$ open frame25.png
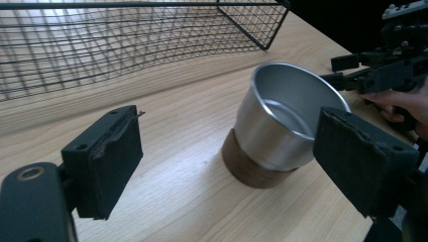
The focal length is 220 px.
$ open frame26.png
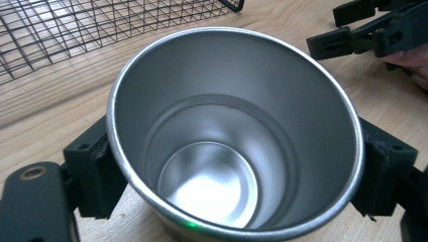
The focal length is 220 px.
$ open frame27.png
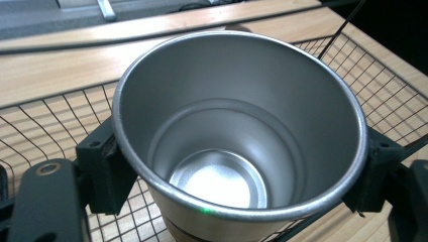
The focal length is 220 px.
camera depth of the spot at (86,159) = 67 mm
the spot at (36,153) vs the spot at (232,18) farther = The spot at (232,18)
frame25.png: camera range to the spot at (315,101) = 188 mm
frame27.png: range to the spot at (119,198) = 79 mm
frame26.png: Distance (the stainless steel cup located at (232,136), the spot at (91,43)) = 161 mm
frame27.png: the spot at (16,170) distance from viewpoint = 191 mm
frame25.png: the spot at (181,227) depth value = 161 mm
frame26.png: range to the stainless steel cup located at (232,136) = 125 mm
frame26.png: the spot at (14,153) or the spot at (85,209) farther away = The spot at (14,153)
